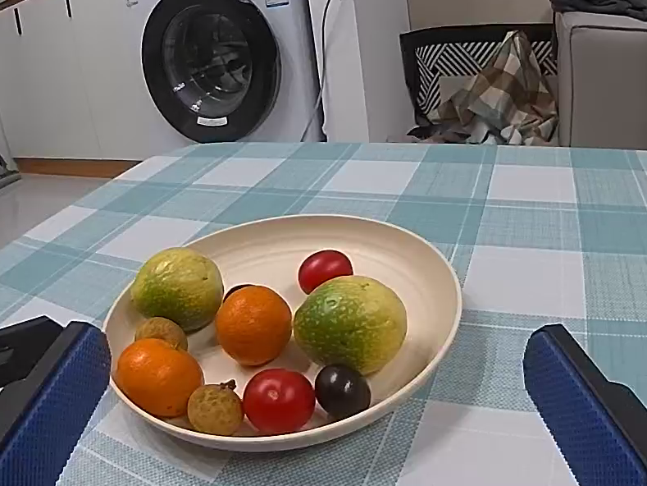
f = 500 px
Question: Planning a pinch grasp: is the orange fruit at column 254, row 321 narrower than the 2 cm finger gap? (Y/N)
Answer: N

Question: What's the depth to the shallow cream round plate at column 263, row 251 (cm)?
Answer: 34.8 cm

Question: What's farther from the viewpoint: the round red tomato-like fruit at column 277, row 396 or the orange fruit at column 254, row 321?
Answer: the orange fruit

